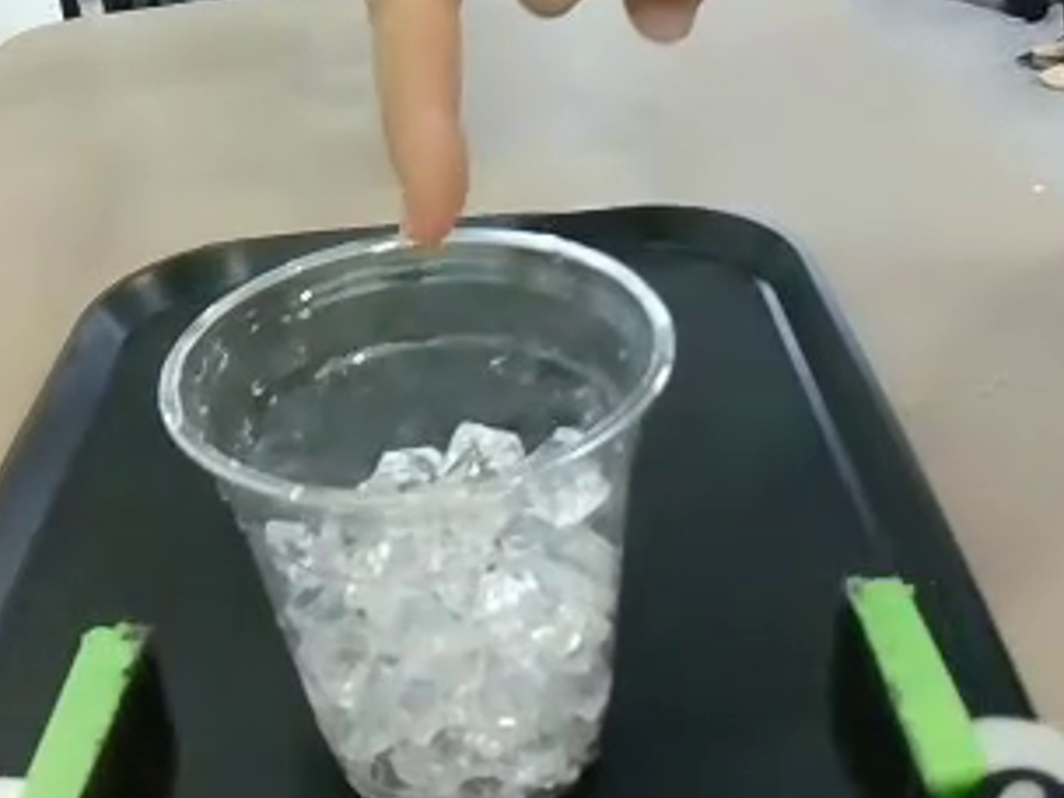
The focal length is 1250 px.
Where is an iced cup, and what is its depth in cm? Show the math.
Location: (411, 418)
Opposite edges: (340, 767), (440, 248)
Apparent size = √((440 - 340)² + (767 - 248)²) = 529 px
True size ≈ 11.0 cm
Distance from the camera = focal length · true size / apparent size = 1250 · 11.0 / 529 = 26.0 cm
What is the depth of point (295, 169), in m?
0.591
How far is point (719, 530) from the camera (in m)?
0.328
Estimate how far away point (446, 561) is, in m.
0.202
